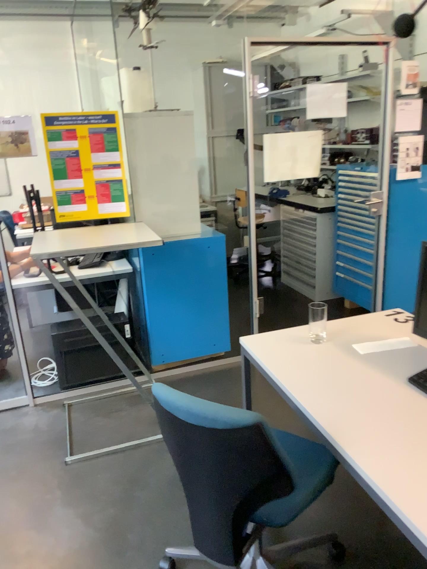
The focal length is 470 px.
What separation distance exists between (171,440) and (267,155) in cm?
235

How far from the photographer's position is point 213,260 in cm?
320

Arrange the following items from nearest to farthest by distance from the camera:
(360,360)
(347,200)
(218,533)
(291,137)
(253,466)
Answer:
(253,466) → (218,533) → (360,360) → (291,137) → (347,200)

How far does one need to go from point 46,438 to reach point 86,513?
26.7 inches

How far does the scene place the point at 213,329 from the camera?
3330mm

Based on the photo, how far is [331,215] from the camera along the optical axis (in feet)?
13.9

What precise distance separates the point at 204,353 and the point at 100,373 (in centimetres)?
73

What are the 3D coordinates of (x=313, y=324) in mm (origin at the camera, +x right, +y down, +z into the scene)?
(437, 200, 2027)

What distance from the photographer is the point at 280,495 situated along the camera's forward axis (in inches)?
53.7

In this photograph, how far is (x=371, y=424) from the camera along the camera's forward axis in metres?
1.37

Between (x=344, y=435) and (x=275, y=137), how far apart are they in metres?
2.34

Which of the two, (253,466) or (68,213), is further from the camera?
(68,213)

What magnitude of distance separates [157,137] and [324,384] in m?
1.88

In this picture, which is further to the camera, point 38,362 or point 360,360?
point 38,362

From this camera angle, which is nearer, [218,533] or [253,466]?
[253,466]

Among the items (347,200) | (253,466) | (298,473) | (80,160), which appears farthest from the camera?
(347,200)

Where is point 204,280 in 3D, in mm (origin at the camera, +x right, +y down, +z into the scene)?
(-54, 12, 3201)

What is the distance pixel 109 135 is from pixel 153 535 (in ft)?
6.80

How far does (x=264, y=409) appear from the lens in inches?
115

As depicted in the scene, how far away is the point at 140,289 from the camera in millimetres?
3041

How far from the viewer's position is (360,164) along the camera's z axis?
4.02m

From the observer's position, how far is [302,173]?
124 inches

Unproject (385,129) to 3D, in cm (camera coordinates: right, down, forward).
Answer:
(125, -109, 341)
